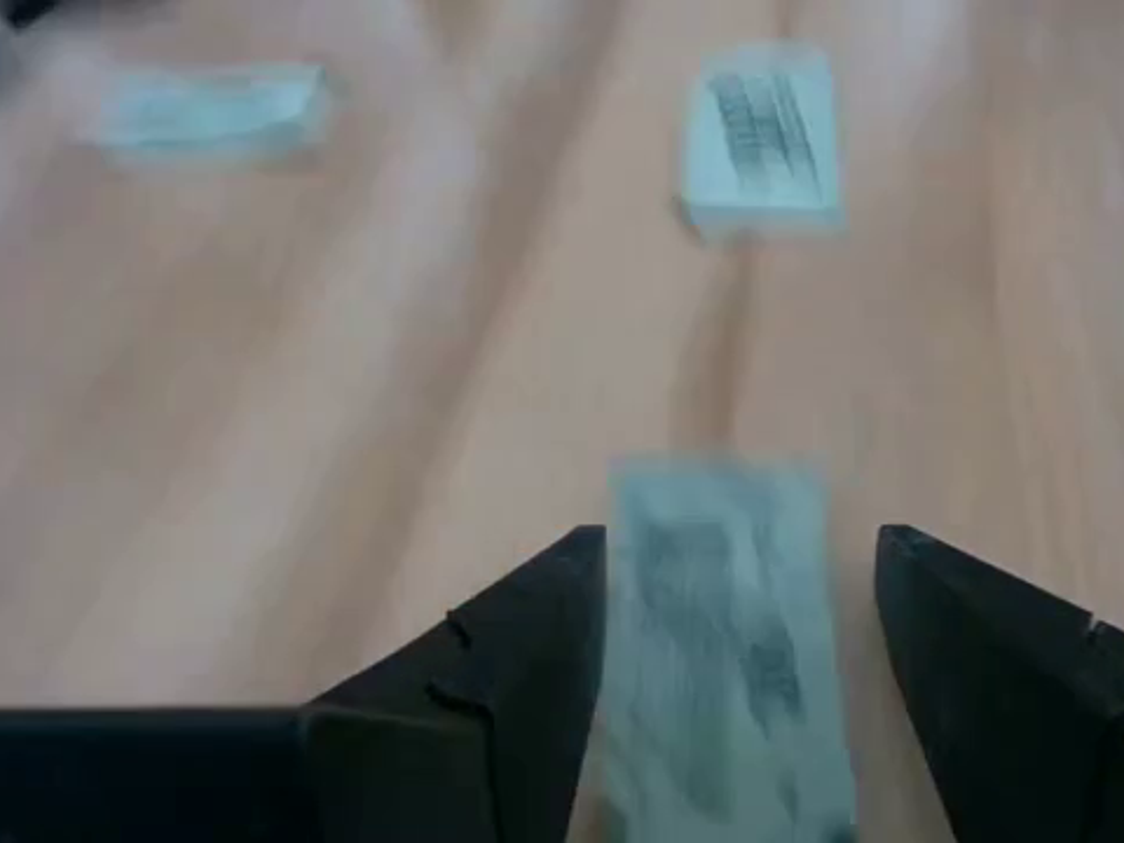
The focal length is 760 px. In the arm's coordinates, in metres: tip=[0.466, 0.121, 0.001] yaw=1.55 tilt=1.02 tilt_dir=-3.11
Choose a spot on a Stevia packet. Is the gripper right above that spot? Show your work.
Stevia packet: pixel (720, 631)
Going straight down, the gripper lands at: (739, 574)
Gap right in the picture: about -0.004 m
Gap up in the picture: about -0.009 m
Picture right, in the arm's axes = (cos(yaw), sin(yaw)) = (cos(1.55), sin(1.55)) = (0.021, 1.000)
Picture up, in the arm's axes = (-sin(yaw), cos(yaw)) = (-1.000, 0.021)
Move = gap right * picture right + gap up * picture up = -0.004 * (0.021, 1.000) + (-0.009) * (-1.000, 0.021) = (0.009, -0.004) m
Goal = tip + move = (0.466, 0.121) + (0.009, -0.004) = (0.475, 0.117) m
Length of the move = sqrt(0.009^2 + (-0.004)^2) = 0.010 m
Lined up (within 0.02 m)? 0.010 < 0.02, so yes
